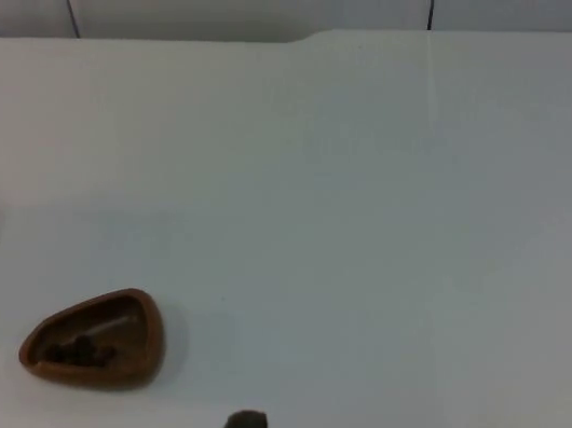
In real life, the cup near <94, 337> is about 93 millimeters long.
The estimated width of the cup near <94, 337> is 62 millimeters.
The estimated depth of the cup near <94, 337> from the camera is 460 millimeters.
